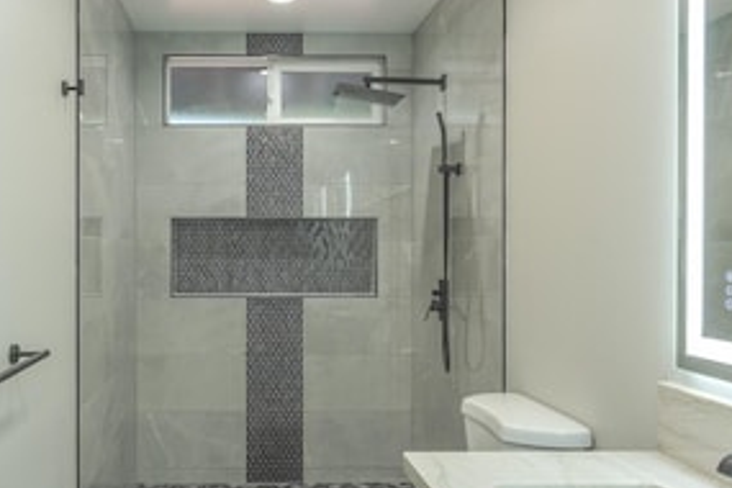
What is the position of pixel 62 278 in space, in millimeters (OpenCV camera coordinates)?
(-948, 108, 2014)

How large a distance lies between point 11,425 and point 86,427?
0.75 meters

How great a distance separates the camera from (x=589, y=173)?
1.86 m

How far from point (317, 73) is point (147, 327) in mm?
1601

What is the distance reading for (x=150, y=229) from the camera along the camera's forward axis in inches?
134

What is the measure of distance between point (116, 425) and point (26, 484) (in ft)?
4.05

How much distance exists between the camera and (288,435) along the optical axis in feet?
11.7

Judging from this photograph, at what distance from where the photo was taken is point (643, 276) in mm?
1643

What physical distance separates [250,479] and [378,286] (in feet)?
3.95

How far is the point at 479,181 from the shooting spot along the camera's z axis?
106 inches

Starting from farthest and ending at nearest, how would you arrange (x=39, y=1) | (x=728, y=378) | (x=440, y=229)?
(x=440, y=229) > (x=39, y=1) > (x=728, y=378)

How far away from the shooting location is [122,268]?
3.00 metres

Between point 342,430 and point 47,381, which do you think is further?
point 342,430

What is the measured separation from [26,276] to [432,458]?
1093mm

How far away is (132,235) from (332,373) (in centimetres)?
126

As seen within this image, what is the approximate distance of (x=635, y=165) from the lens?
5.48 feet

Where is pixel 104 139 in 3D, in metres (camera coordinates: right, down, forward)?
(-1.05, -0.41, 2.60)

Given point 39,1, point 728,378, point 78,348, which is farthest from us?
point 78,348

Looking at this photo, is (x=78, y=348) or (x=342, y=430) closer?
(x=78, y=348)

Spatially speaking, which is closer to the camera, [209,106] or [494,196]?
[494,196]

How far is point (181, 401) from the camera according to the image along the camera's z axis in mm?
3447

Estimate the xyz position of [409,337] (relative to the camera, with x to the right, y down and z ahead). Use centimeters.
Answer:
(19, 49, 367)

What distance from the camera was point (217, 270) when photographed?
3.56m
